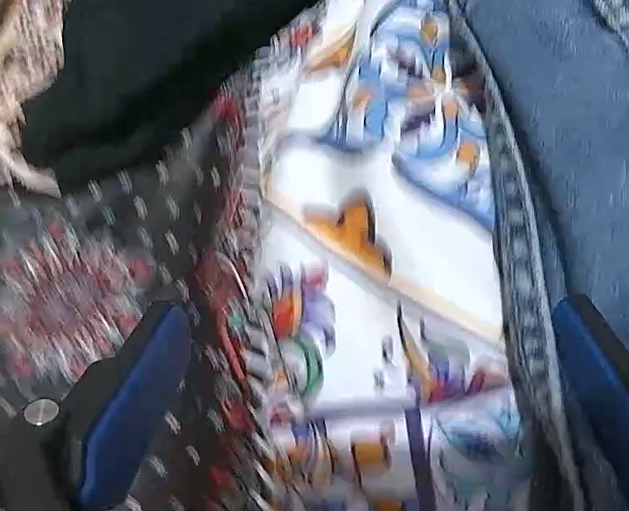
Is it the point at (350, 416) or the point at (279, 180) that's closer to the camera? Tell me briefly. The point at (350, 416), by the look of it.
Any folded dark garment in view? yes
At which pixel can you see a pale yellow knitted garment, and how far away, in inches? I don't see any pale yellow knitted garment in this image.
